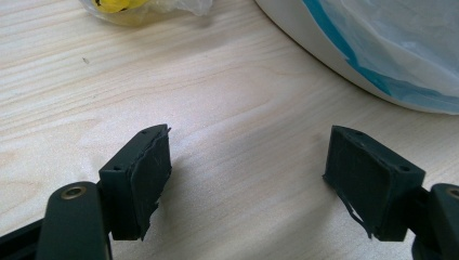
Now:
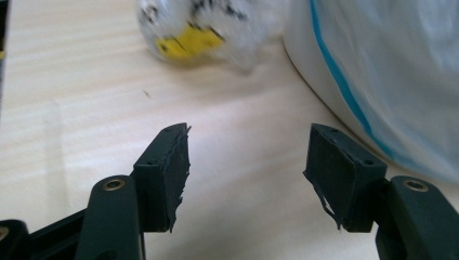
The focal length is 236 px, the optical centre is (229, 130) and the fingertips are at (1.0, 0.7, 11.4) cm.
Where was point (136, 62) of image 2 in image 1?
[74, 28]
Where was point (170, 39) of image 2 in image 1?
out of view
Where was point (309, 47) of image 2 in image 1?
out of view
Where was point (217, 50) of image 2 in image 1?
[164, 0]
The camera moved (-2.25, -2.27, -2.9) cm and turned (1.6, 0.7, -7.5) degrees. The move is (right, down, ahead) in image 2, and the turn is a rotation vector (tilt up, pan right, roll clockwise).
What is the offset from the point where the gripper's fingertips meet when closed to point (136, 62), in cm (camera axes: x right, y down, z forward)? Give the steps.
Match in image 1: (74, 28)
Lens distortion: small
Corrected for the turn = (74, 28) rotated by (-1.6, -0.7, 7.5) degrees = (86, 16)
Disparity in x = 86 - 136 = -50 px
Pixels from centre = 86 - 229 = -143 px
Depth = (focal length * move right - pixels from centre * move ahead) / disparity = (236 * (-2.25) - (-143) * (-2.9)) / (-50) = (-531 - 414.7) / (-50) = -945.7 / (-50) = 18.9 cm
Right of the camera = (x - centre x) * depth / focal length = (136 - 229) * 18.9 / 236 = -7.4 cm
Down from the camera = (y - centre y) * depth / focal length = (62 - 130) * 18.9 / 236 = -5.4 cm
Offset = (right, down, depth) - fingertips = (-7.4, -5.4, 18.9) - (1.0, 0.7, 11.4) = (-8.4, -6.1, 7.5) cm
Between the fingers? no
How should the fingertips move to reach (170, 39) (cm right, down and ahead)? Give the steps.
Match in image 1: out of view, so can't triangulate
Depth ≈ 16.2 cm
Right of the camera = (x - centre x) * depth / focal length = (170 - 229) * 16.2 / 236 = -4.0 cm
Down from the camera = (y - centre y) * depth / focal length = (39 - 130) * 16.2 / 236 = -6.2 cm
Offset = (right, down, depth) - fingertips = (-4.0, -6.2, 16.2) - (1.0, 0.7, 11.4) = (-5.0, -6.9, 4.8) cm
Between the fingers? no
